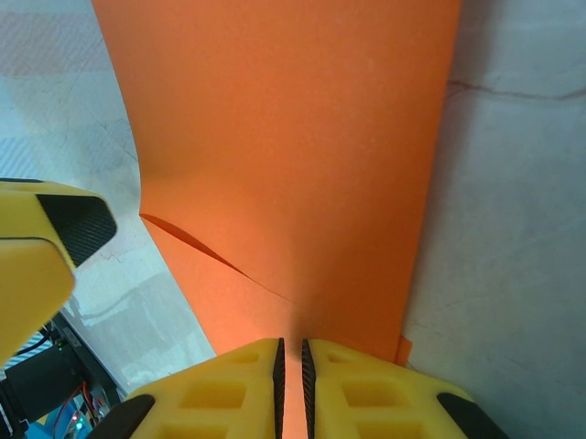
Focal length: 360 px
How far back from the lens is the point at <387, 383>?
0.068 m
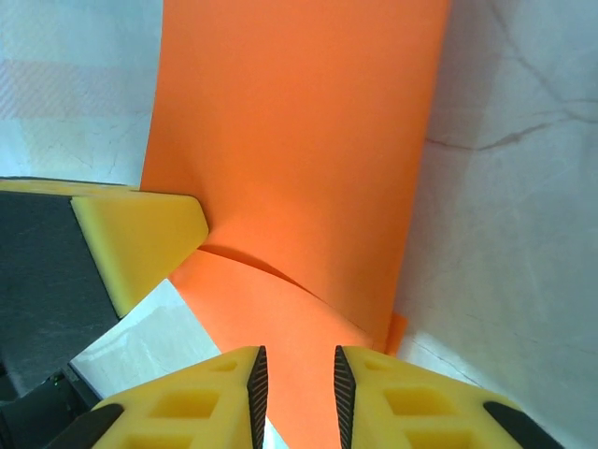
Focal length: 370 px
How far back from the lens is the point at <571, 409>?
0.079 m
